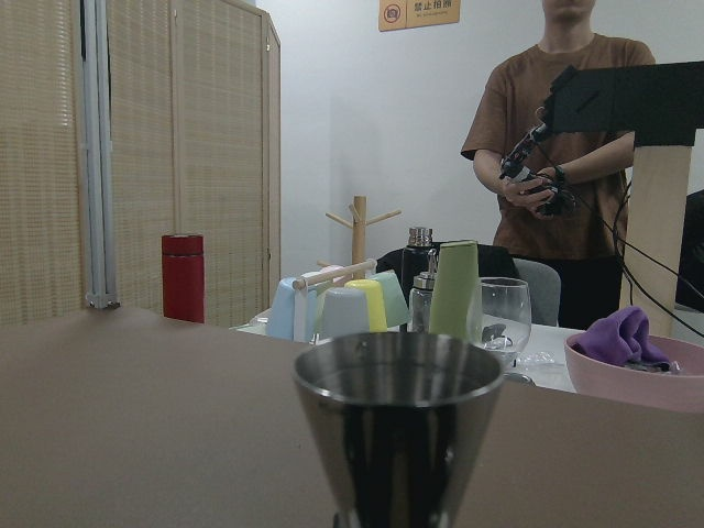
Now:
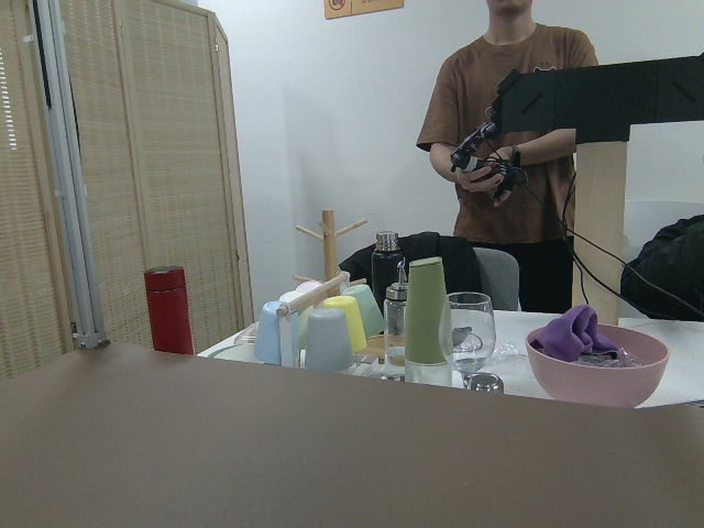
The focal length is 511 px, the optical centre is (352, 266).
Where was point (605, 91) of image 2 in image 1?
[669, 91]
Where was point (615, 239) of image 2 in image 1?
[672, 251]
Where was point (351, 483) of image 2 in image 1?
hidden
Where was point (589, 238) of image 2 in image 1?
[641, 248]
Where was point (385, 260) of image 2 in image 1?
[417, 255]
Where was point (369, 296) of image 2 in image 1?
[395, 285]
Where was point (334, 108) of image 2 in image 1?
[381, 119]
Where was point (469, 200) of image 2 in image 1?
[511, 213]
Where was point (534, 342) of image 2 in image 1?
[574, 345]
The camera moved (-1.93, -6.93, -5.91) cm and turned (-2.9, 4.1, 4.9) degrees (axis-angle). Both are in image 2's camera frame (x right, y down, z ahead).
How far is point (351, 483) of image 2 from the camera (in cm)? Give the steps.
Match in image 1: hidden, so can't triangulate
Estimated depth ≈ 45.2 cm
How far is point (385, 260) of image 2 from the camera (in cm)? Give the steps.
Match in image 1: (417, 255)
Lens distortion: small
Corrected for the turn = (417, 255) rotated by (2.9, -4.1, -4.9) degrees = (378, 225)
Disparity in y = 225 − 260 = -35 px
Pixels from centre = 225 − 266 = -41 px
Depth = (focal length × move down − pixels from centre × move ahead) / disparity = (511 × (-6.93) − (-41) × (-5.91)) / (-35) = (-3541.23 − 242.31) / (-35) = -3783.54 / (-35) = 108.1 cm
